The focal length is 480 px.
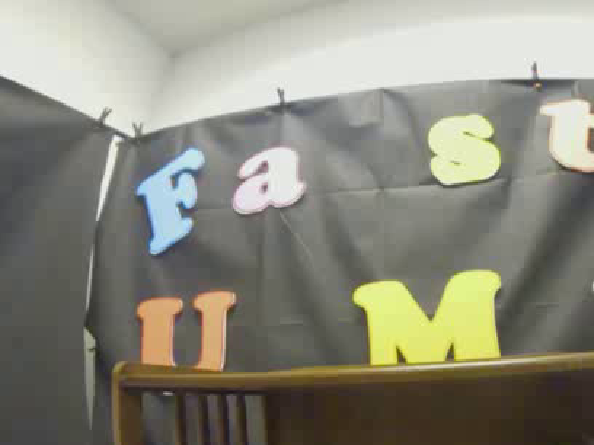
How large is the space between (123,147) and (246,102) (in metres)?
0.531

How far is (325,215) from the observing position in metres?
1.355

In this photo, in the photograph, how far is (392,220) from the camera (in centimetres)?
128.4

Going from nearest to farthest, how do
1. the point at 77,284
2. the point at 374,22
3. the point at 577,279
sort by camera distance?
the point at 577,279 < the point at 77,284 < the point at 374,22

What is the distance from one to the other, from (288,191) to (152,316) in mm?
574

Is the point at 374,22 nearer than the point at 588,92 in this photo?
No

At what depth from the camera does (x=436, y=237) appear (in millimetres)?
1213

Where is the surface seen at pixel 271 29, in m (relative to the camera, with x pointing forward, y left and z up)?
(2.536, 0.214, 1.274)

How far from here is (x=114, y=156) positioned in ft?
5.672

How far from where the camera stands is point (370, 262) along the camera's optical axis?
4.028 feet

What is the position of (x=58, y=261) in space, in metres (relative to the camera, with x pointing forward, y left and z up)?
(1.317, 0.726, -0.083)

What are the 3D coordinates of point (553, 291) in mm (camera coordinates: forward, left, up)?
(1035, -624, -175)

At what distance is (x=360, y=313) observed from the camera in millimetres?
1164

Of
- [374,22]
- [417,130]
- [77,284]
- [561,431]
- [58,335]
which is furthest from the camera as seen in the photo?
[374,22]

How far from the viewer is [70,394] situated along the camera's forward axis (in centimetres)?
114.8

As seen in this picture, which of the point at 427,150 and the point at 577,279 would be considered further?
the point at 427,150

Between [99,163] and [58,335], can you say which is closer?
[58,335]

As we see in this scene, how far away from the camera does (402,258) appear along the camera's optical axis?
47.55 inches

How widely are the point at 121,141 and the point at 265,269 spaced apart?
94.1cm

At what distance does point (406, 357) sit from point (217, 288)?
0.566 meters

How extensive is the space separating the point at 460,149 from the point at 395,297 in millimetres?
597

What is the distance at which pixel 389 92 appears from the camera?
64.55 inches

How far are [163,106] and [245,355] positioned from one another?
1877 mm
